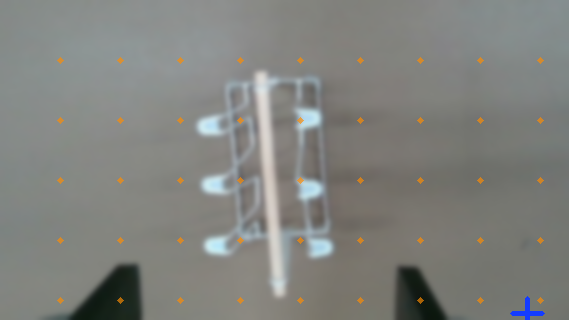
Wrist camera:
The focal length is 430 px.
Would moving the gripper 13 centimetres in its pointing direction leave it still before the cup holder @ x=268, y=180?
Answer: Yes
